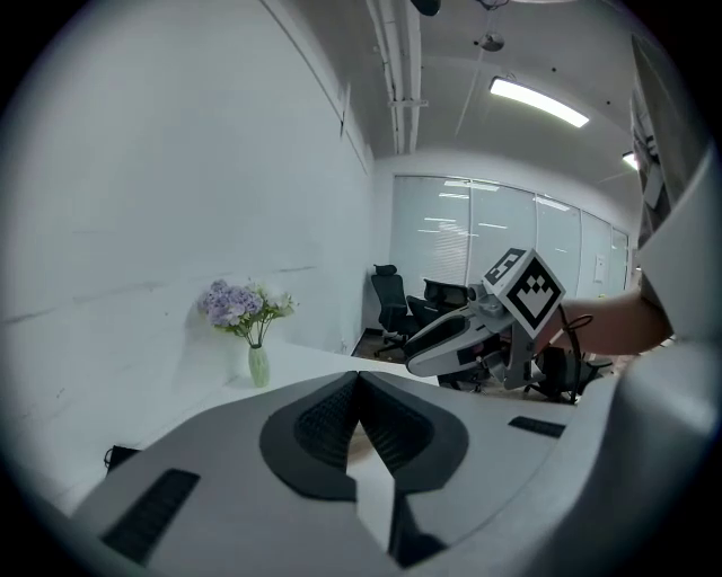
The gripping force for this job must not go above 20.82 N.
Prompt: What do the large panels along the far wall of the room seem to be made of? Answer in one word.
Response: Glass

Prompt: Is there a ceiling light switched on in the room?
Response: Yes, it is on.

Prompt: Which is more close to camera, the office chairs at (389, 299) or the spot at (343, 274)?
Response: The spot at (343, 274)

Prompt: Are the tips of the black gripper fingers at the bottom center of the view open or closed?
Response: Closed at the tips

Prompt: depth of the spot at (389, 147)
Response: 180.6 centimeters

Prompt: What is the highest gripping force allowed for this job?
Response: The highest gripping force allowed is 20.82 N.

